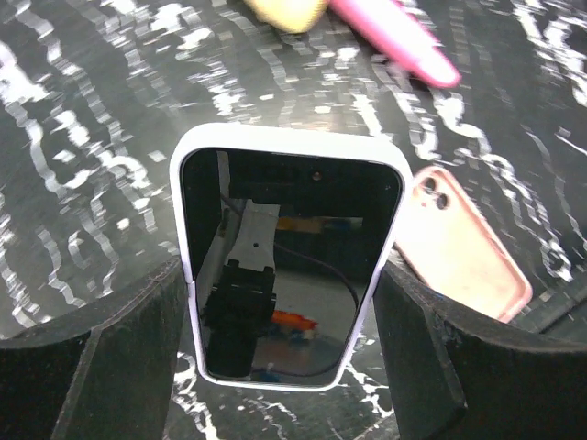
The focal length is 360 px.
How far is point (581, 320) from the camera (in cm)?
34.6
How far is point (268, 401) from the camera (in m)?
0.294
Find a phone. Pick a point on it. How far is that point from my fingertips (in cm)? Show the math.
Where the fingertips would meet: at (282, 266), depth ≈ 14.9 cm
Phone: at (286, 211), depth ≈ 12.4 cm
Ahead = object depth − fingertip depth = 12.4 − 14.9 = -2.5 cm
Right of the fingertips ≈ 0.2 cm
Down from the fingertips ≈ -2.2 cm
Total distance = √(ahead² + right² + down²) = √((-2.5)² + 0.2² + (-2.2)²) = 3.3 cm
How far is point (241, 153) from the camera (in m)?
0.104
